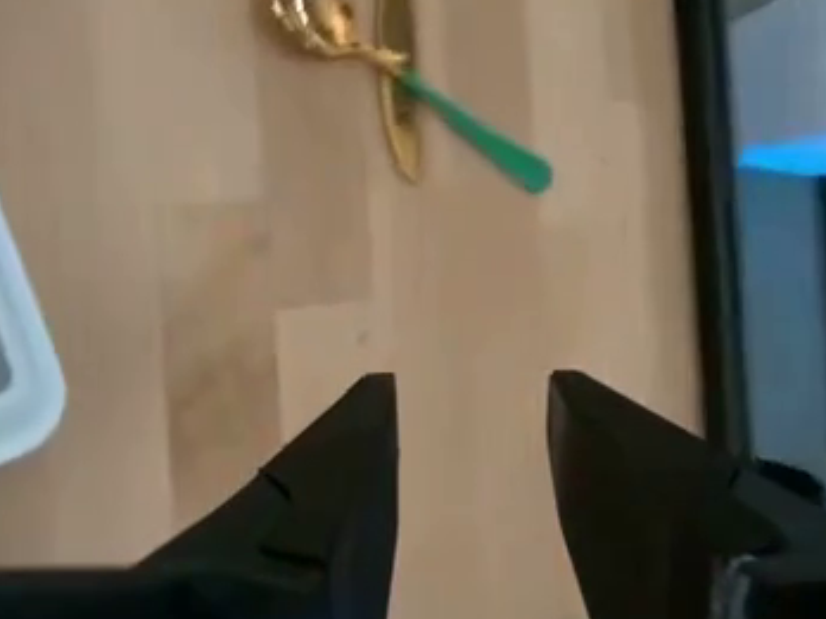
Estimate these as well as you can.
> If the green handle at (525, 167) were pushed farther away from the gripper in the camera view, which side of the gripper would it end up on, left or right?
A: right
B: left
A
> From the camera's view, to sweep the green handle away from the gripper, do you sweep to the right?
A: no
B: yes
B
